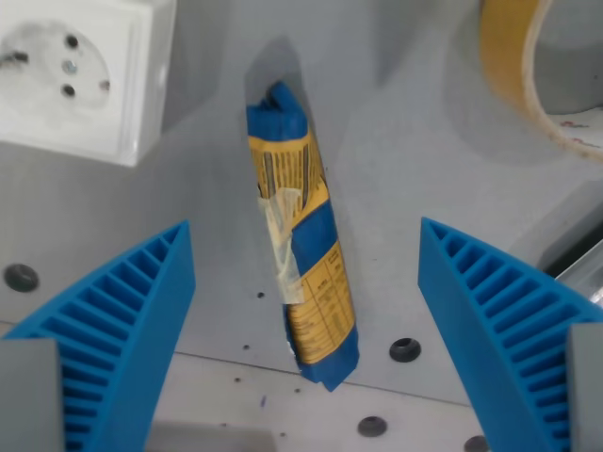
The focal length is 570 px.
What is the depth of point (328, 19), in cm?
24.1
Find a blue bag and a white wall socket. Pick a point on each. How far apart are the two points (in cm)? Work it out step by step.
Blue bag: pixel (298, 237), depth ≈ 25.7 cm
White wall socket: pixel (75, 71), depth ≈ 21.7 cm
Offset in the image plane ≈ 10.5 cm
Depth offset = 25.7 − 21.7 = 4.0 cm
Total distance = √(offset in the image plane² + depth offset²) = √(10.5² + 4.0²) = 11.2 cm
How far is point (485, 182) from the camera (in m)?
0.279
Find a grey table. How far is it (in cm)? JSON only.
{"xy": [396, 169], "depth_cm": 27.4}
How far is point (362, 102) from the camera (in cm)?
25.8
